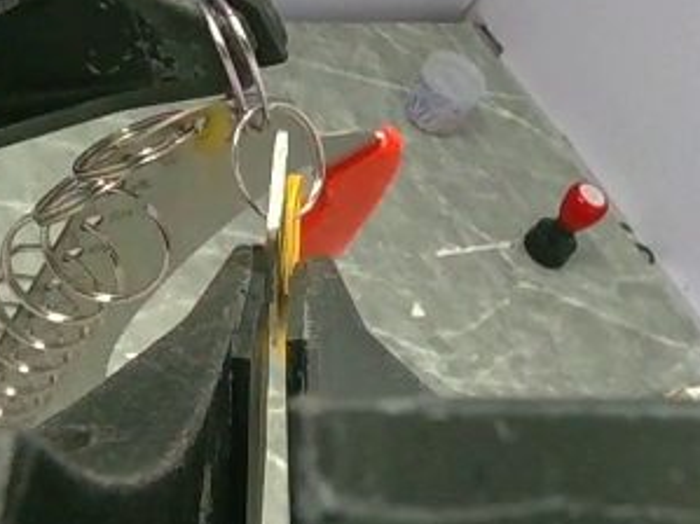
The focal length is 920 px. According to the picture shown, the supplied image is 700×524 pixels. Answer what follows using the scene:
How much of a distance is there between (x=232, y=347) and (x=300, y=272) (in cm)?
3.2

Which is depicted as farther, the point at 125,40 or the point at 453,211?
the point at 453,211

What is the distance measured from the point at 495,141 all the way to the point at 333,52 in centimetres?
17.4

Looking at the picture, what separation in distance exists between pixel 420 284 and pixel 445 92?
0.194 m

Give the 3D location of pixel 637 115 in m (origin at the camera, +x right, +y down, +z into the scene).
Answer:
(0.269, -0.138, 0.860)

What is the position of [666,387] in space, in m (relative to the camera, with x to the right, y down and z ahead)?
(0.251, 0.098, 0.753)

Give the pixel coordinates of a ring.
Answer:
[265,148]

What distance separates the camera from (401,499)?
0.033 metres

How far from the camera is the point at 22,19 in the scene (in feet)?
0.498

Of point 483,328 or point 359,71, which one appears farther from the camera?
point 359,71

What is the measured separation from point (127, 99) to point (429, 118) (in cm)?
68.4

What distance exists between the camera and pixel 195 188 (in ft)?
0.507

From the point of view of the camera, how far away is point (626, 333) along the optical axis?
77.3 cm

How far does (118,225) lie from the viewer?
157 mm

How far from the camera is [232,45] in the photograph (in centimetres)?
14.1

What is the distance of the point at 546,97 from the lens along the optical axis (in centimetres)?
94.5

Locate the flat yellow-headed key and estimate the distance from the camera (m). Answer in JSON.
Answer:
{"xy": [289, 214], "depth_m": 0.140}

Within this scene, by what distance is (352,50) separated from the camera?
34.13 inches

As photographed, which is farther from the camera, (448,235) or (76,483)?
(448,235)
